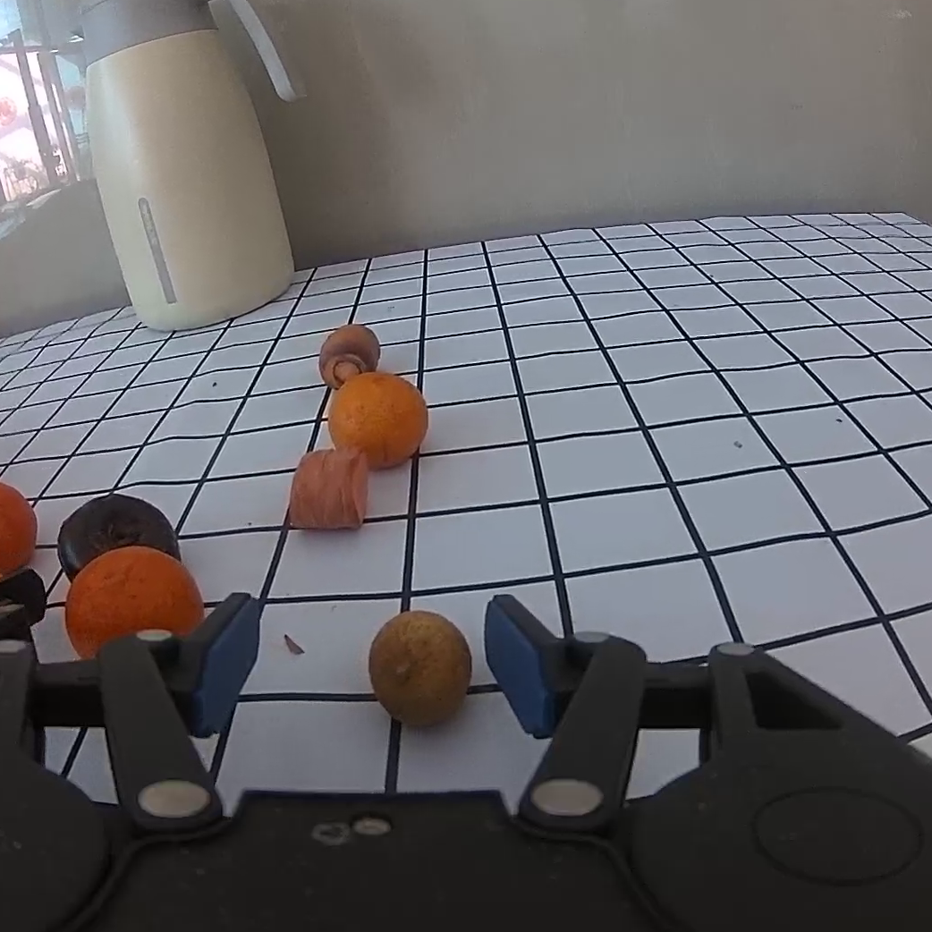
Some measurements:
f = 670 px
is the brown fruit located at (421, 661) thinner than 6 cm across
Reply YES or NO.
YES
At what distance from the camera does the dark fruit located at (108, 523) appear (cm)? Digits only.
22.0
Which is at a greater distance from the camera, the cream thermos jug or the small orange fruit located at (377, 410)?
cream thermos jug
